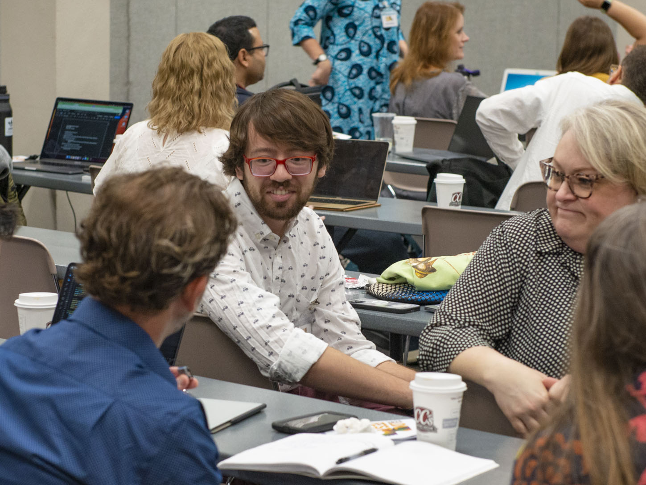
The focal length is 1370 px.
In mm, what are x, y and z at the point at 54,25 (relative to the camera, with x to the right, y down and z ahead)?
(-1552, -1252, 7926)

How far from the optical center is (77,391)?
1.74 m

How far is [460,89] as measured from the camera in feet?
24.7

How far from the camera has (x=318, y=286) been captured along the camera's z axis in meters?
3.15

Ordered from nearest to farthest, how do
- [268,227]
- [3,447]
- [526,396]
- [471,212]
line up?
[3,447], [526,396], [268,227], [471,212]

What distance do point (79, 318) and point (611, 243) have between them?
705 millimetres

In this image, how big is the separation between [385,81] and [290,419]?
204 inches

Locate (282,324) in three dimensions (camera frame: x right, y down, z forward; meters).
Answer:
(-0.09, 0.17, 2.90)

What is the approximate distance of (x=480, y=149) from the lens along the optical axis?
6.22m

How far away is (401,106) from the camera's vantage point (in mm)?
7747

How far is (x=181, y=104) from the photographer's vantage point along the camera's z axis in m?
4.56

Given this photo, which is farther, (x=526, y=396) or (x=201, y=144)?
(x=201, y=144)

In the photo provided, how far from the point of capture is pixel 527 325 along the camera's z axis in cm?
272

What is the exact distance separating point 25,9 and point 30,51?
24 centimetres

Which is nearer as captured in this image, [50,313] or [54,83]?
[50,313]

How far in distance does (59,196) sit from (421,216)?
416 centimetres

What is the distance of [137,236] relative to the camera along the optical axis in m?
1.83

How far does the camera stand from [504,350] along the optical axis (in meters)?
2.75

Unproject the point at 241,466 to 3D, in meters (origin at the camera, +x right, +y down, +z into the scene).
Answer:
(-0.13, 0.35, 2.14)

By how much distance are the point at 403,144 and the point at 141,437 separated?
5.18 m

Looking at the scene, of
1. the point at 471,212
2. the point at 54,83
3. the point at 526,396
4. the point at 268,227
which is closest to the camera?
the point at 526,396

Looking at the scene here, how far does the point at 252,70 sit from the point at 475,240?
2339 mm

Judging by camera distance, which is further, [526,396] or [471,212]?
[471,212]
